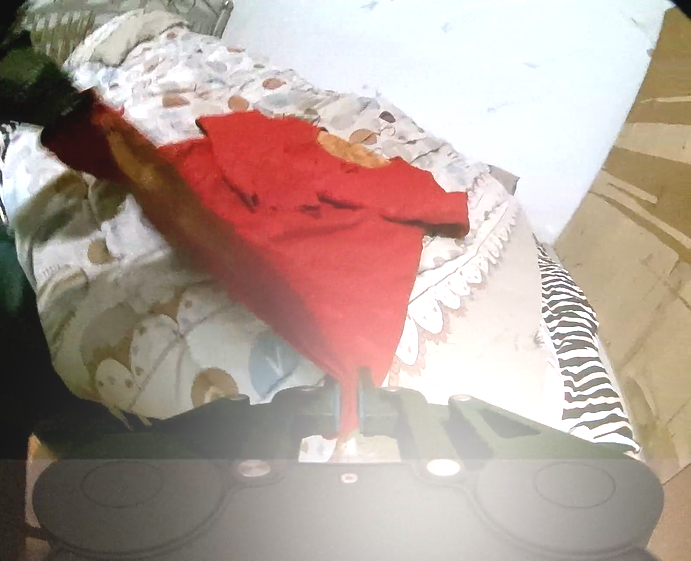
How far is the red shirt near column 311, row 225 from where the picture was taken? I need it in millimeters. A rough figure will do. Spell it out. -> Three hundred ten millimetres.
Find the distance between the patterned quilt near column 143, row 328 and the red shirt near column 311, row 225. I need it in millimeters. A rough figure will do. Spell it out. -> One hundred eighty-six millimetres.
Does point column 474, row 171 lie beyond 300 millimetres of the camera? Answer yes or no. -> Yes.
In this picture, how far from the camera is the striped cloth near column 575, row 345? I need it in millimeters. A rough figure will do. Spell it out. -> Four hundred forty-one millimetres.
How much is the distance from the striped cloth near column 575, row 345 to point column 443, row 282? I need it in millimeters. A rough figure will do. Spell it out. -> Three hundred seven millimetres.
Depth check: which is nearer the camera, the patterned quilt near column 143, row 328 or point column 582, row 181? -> The patterned quilt near column 143, row 328.
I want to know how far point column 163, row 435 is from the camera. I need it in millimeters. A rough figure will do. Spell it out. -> Sixty-two millimetres.
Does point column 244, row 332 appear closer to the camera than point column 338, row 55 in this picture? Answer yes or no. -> Yes.
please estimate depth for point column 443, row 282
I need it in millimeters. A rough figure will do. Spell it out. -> Three hundred forty-six millimetres.
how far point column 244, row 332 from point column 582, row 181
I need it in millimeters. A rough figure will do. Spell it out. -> One thousand six hundred eighty-four millimetres.
